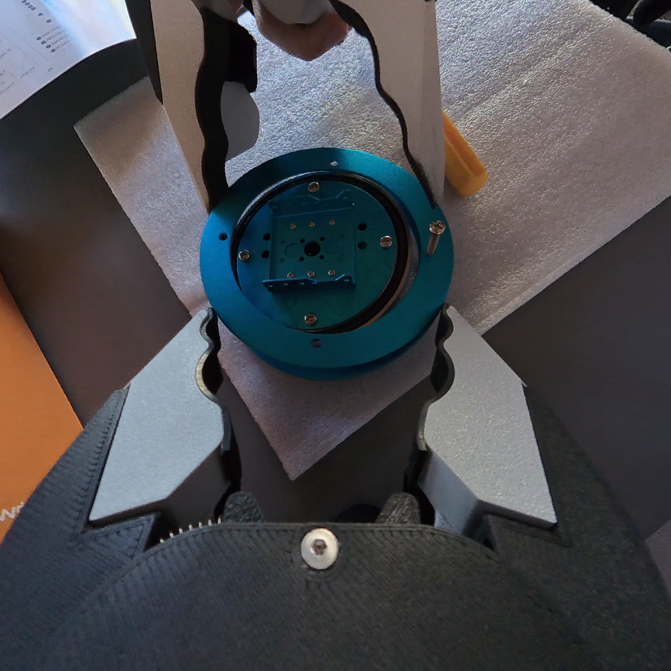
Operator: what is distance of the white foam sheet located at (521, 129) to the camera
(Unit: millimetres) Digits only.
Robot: 182
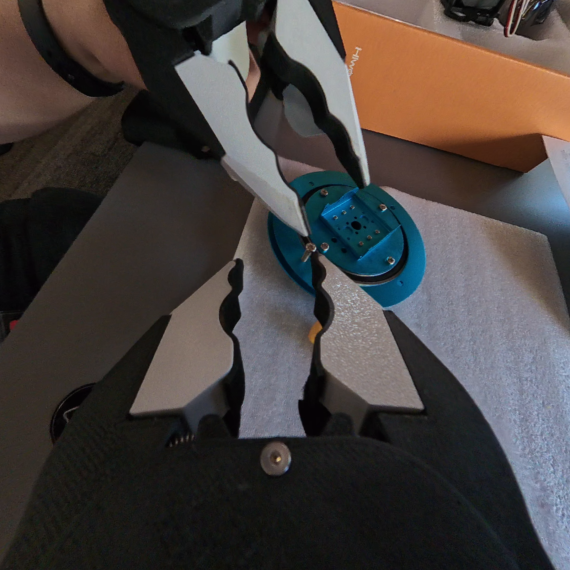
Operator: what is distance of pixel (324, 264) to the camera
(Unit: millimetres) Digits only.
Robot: 123
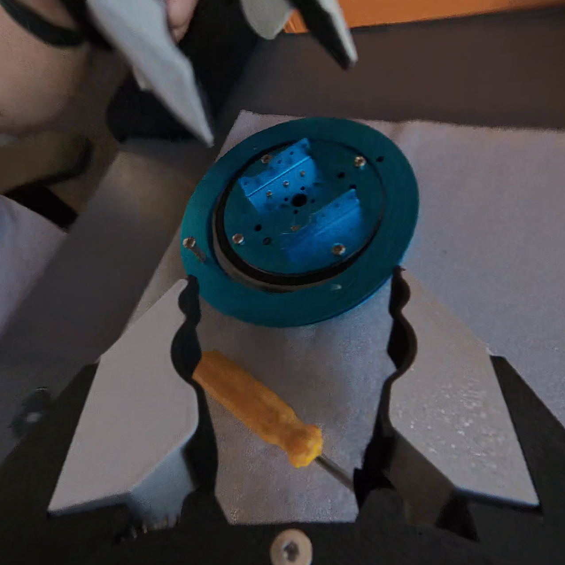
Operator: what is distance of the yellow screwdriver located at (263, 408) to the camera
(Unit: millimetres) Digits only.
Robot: 148
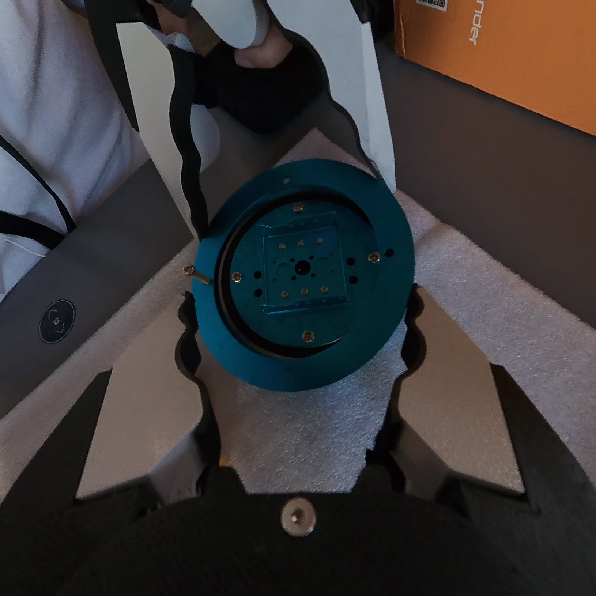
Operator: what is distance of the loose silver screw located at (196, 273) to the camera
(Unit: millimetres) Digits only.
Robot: 160
